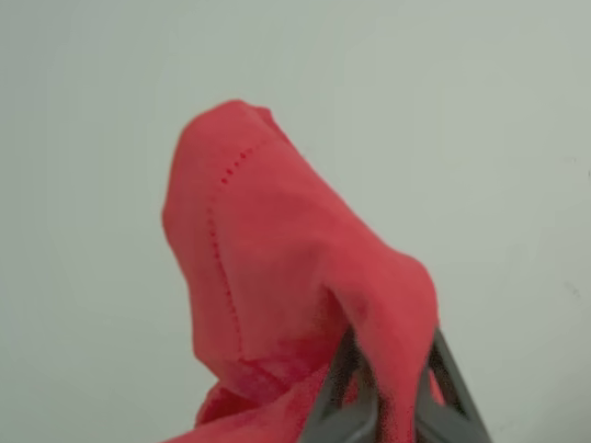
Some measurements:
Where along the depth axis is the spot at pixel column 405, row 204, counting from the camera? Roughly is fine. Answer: 629 mm
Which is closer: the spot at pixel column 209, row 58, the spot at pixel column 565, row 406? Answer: the spot at pixel column 209, row 58
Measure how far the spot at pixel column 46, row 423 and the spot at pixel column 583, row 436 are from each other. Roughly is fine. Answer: 779 mm
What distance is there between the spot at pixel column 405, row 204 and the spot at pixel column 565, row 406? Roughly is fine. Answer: 439 mm
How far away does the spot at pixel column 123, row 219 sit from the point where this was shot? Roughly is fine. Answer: 590 mm
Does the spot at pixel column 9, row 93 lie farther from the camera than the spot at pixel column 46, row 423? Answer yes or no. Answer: no
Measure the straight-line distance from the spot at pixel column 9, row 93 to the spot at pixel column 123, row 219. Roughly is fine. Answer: 148 mm
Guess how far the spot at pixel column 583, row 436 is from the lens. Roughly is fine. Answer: 779 mm
